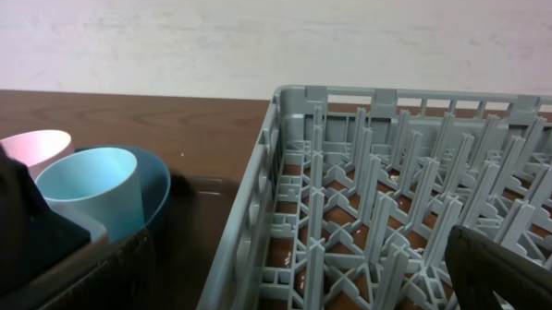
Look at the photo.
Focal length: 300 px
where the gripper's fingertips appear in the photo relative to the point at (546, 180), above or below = below
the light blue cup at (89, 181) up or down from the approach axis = down
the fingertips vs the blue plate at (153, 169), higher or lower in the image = lower
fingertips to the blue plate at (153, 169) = 29.0 cm
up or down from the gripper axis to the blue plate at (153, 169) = down
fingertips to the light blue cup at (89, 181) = 27.0 cm
